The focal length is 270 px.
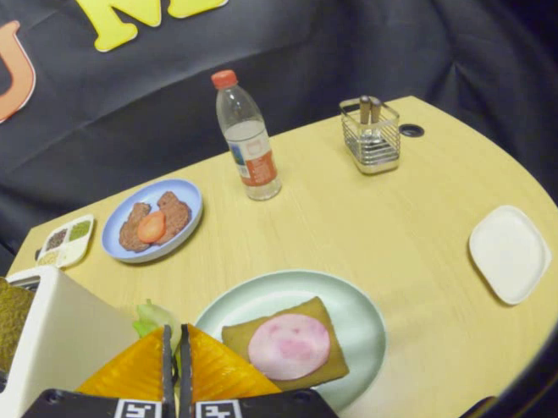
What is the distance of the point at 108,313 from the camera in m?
0.226

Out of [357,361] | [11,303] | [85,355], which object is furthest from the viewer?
[357,361]

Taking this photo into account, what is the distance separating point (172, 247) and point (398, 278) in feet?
1.073

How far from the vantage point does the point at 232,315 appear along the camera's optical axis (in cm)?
29.1

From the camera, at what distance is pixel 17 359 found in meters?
0.094

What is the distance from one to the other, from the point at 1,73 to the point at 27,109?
0.165 meters

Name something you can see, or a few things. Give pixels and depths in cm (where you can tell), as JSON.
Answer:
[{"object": "light wooden counter", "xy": [395, 237], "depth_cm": 35.7}, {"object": "white boxy toaster", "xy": [56, 343], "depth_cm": 13.3}, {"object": "pale green round plate", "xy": [361, 313], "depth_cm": 27.2}, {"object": "small white square dish", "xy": [509, 254]}]

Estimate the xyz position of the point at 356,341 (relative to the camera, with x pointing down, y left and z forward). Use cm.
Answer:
(15.3, -9.6, 24.8)

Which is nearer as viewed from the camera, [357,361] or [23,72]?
[357,361]

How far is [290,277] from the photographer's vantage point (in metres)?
0.315

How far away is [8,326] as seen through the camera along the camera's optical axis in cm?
11.3

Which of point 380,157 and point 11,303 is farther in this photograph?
point 380,157

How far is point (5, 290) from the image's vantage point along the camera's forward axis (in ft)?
0.420

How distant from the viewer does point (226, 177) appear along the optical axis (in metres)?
0.551

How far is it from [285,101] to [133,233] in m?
0.542

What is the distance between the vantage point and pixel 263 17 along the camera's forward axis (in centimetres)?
52.1

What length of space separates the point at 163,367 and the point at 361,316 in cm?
23.8

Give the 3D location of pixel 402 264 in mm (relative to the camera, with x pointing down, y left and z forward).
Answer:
(78, -167, 320)
